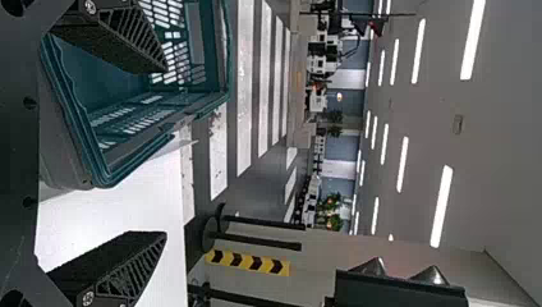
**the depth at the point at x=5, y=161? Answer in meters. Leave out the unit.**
0.11

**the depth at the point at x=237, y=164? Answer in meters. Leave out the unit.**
3.28

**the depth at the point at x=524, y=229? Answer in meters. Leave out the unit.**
2.28

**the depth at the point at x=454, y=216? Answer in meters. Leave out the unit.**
3.50

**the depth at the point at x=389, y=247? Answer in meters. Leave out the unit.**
2.84

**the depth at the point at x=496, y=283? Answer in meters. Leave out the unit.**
2.30

